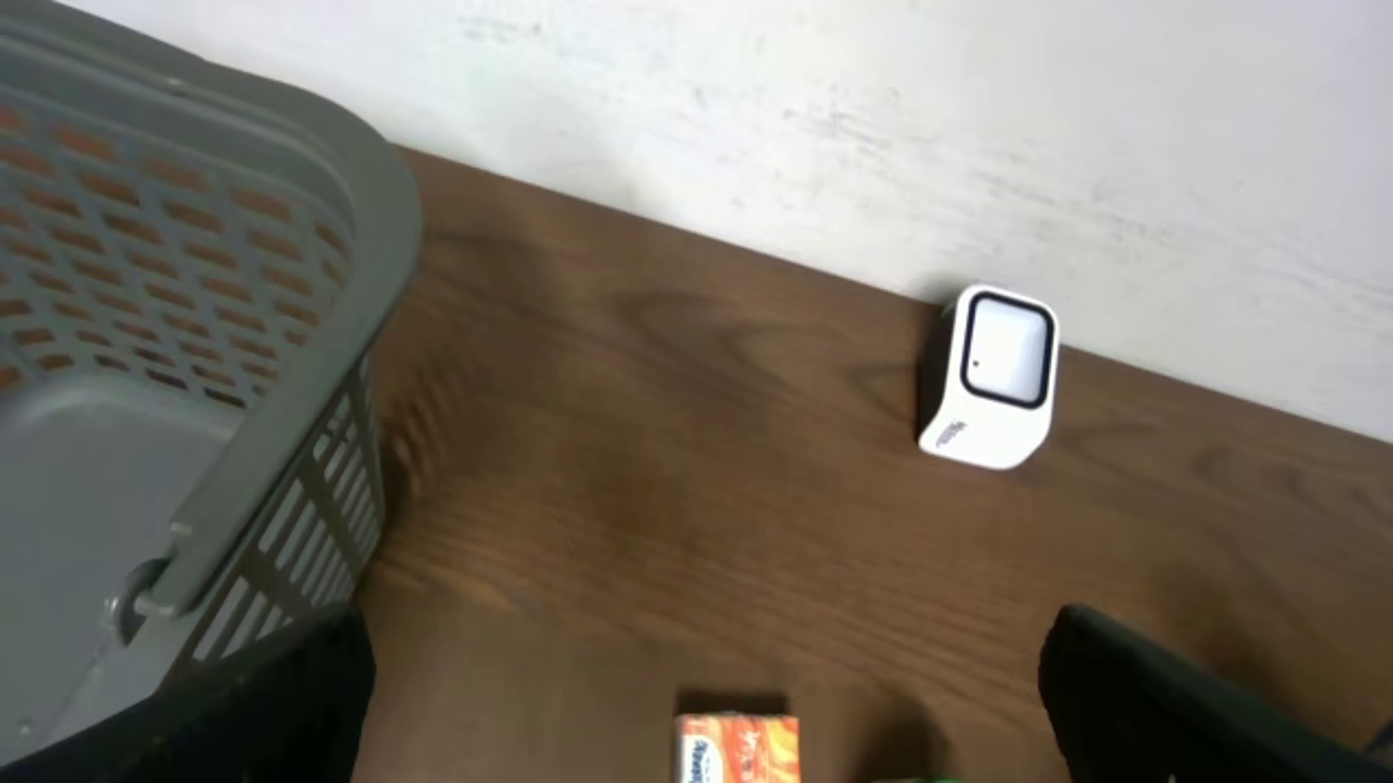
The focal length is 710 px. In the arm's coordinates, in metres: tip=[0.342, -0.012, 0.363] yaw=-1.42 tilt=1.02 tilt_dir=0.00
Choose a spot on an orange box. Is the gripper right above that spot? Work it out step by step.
Orange box: pixel (736, 749)
Going straight down, the gripper lands at: (546, 776)
Offset right in the image ≈ 0.104 m
Offset up in the image ≈ 0.014 m
Image right, in the arm's axes = (cos(yaw), sin(yaw)) = (cos(-1.42), sin(-1.42)) = (0.150, -0.989)
Image up, in the arm's axes = (-sin(yaw), cos(yaw)) = (0.989, 0.150)
Move = offset right · image right + offset up · image up = 0.104 · (0.150, -0.989) + 0.014 · (0.989, 0.150) = (0.029, -0.101) m
Goal = tip + move = (0.342, -0.012) + (0.029, -0.101) = (0.371, -0.113) m
Distance to move = √(0.029² + (-0.101)²) = 0.105 m
Lined up (within 0.02 m)? 0.105 ≥ 0.02, so no
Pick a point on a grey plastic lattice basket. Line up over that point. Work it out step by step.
Grey plastic lattice basket: pixel (210, 214)
Going straight down, the gripper lands at: (546, 776)
Offset right in the image ≈ -0.178 m
Offset up in the image ≈ 0.201 m
Image right, in the arm's axes = (cos(yaw), sin(yaw)) = (cos(-1.42), sin(-1.42)) = (0.150, -0.989)
Image up, in the arm's axes = (-sin(yaw), cos(yaw)) = (0.989, 0.150)
Move = offset right · image right + offset up · image up = -0.178 · (0.150, -0.989) + 0.201 · (0.989, 0.150) = (0.172, 0.206) m
Goal = tip + move = (0.342, -0.012) + (0.172, 0.206) = (0.514, 0.194) m
Distance to move = √(0.172² + 0.206²) = 0.268 m
Lined up before moving (within 0.02 m)? 0.268 ≥ 0.02, so no
